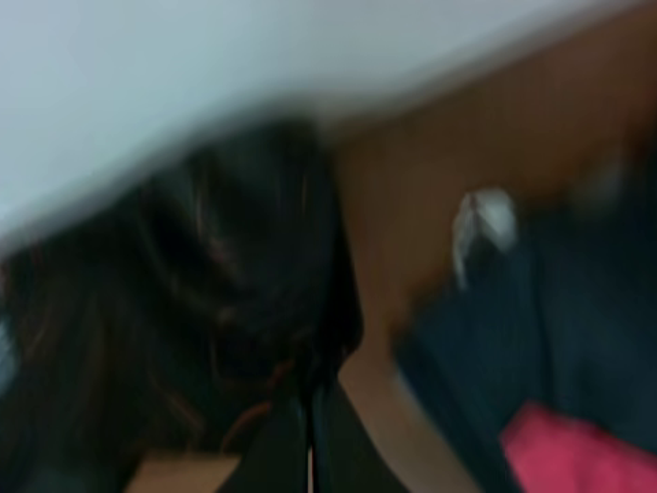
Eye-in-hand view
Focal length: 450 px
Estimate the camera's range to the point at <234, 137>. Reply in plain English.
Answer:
The camera sees the point at <234, 137> at a depth of 0.496 m.
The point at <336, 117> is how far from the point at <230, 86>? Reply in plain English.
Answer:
From the point at <230, 86> to the point at <336, 117> it is 0.145 m.
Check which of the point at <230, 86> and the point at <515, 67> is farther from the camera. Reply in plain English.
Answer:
Of the two, the point at <230, 86> and the point at <515, 67>, the farther is the point at <515, 67>.
